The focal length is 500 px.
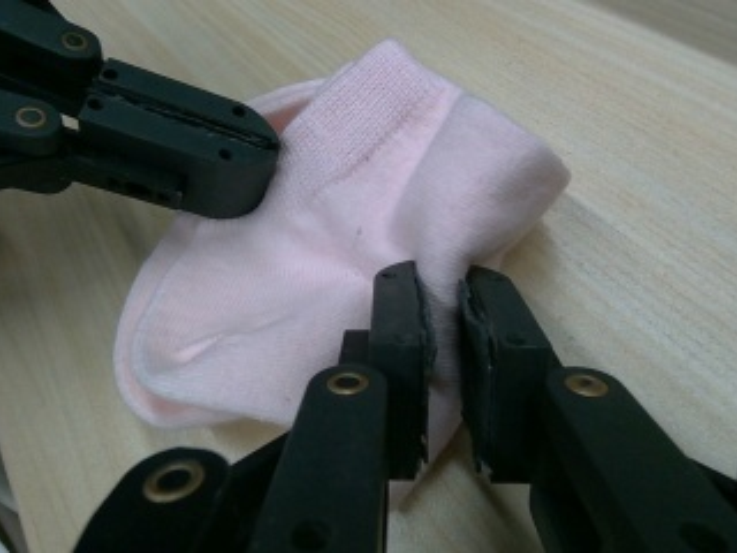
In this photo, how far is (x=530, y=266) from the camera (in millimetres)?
116

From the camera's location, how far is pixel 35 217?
17.3 centimetres

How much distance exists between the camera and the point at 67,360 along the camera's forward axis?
0.142 metres

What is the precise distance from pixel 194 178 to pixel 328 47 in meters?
0.084

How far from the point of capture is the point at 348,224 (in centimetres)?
9.9

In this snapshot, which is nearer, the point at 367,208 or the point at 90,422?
the point at 367,208

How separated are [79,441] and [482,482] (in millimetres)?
101

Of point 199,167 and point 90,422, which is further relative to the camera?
point 90,422

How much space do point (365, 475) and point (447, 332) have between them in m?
0.040

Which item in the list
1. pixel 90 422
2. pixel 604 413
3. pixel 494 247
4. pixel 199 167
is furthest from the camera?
pixel 90 422

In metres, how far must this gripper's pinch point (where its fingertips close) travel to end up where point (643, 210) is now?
0.054

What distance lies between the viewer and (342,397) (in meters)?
0.063

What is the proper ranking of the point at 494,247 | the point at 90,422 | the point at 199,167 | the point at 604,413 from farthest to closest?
1. the point at 90,422
2. the point at 199,167
3. the point at 494,247
4. the point at 604,413

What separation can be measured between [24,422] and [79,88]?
88mm

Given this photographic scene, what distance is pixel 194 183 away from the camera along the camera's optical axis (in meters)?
0.114

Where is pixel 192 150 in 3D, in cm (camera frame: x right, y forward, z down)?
(-3.7, 10.8, -2.7)

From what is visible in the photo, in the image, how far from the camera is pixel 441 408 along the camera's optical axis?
0.086 m

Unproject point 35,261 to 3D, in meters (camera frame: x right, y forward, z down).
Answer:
(-0.105, 0.164, -0.005)

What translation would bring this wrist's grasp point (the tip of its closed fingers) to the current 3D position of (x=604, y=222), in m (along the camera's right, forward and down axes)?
(0.041, 0.003, -0.019)

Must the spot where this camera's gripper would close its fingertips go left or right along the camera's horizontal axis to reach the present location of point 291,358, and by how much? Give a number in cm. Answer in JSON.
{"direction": "left", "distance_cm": 2.9}

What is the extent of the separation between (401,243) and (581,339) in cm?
4.5

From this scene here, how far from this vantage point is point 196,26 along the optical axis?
0.198 meters

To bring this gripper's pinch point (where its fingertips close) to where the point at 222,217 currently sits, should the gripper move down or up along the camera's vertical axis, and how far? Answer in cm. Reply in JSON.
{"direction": "up", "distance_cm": 1.9}

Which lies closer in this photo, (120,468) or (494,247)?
(494,247)

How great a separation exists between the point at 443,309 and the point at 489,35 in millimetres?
106

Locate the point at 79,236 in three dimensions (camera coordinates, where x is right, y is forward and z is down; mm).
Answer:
(-91, 163, -13)

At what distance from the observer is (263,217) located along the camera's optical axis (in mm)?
107
